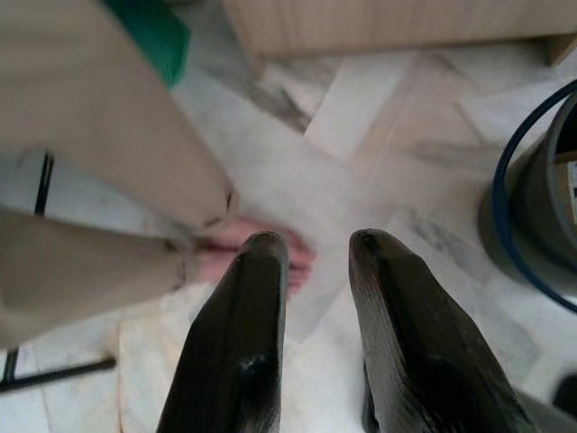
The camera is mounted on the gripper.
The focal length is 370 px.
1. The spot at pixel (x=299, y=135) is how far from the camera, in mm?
730
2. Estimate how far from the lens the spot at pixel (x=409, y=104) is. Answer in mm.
710
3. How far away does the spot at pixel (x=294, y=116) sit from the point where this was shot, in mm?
739
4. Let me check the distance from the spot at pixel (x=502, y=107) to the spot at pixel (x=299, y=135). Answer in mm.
386
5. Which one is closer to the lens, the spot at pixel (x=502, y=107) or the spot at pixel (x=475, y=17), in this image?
spot at pixel (x=475, y=17)
